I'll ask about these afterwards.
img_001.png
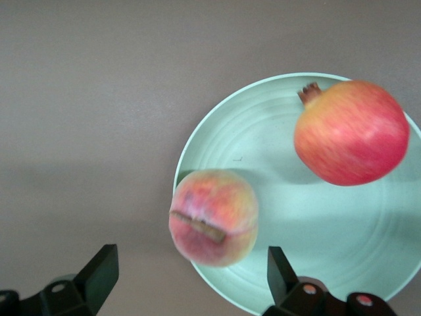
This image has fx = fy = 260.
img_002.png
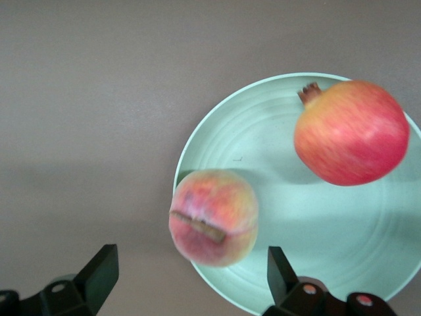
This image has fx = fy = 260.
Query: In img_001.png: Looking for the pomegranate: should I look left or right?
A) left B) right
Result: B
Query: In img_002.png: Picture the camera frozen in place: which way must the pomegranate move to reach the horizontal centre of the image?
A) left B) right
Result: A
